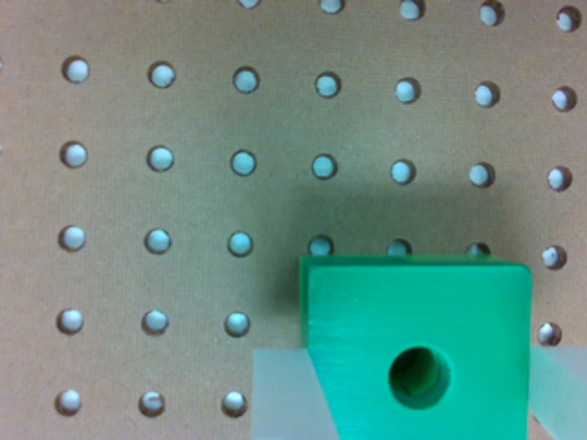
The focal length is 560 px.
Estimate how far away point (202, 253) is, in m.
0.175
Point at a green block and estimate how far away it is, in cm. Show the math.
Location: (444, 319)
Edge pixels: (309, 348), (529, 348)
Apparent size = 529 - 309 = 220 px
Real size ≈ 5.7 cm
Distance from the camera = focal length * real size / apparent size = 560 * 5.7 / 220 = 14.5 cm
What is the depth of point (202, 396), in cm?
17.7
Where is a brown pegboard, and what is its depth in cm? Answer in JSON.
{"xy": [292, 41], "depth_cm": 17.4}
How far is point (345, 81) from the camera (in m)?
0.176
